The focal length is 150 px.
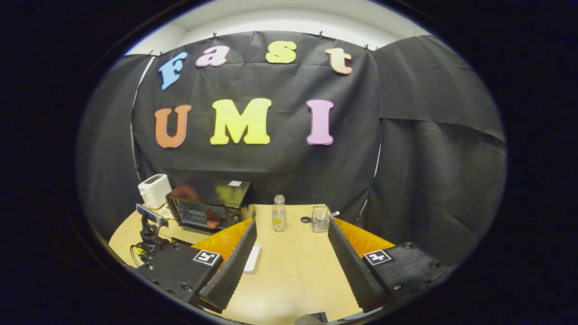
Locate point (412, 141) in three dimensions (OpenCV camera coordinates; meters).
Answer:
(0.670, -0.152, 0.567)

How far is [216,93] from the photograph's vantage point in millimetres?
692

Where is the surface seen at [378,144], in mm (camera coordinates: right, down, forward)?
(610, -170, 847)

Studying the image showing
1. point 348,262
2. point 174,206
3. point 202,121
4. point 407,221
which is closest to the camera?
point 348,262

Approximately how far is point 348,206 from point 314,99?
33.48 inches

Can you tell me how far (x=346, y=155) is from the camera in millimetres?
866

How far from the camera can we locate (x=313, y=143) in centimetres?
81.6

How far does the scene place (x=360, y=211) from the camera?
98.0cm

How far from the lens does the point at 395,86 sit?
1.967 ft

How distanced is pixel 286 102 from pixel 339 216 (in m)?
0.951

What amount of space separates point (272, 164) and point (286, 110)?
36.4 cm

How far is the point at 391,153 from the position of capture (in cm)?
74.0

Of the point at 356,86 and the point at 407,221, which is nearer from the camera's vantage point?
the point at 407,221

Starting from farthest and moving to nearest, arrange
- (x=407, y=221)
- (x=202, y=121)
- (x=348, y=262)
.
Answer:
(x=202, y=121), (x=407, y=221), (x=348, y=262)

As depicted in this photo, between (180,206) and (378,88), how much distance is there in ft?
4.591

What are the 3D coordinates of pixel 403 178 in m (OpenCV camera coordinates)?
(0.644, 0.079, 0.636)

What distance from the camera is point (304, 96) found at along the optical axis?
75.6cm

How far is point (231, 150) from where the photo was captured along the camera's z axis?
0.792 meters

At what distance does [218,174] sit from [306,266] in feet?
2.386

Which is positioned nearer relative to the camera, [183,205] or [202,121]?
[183,205]

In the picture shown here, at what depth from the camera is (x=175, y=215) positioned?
42.6cm

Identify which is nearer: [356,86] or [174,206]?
[174,206]

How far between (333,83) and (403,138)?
0.570 meters
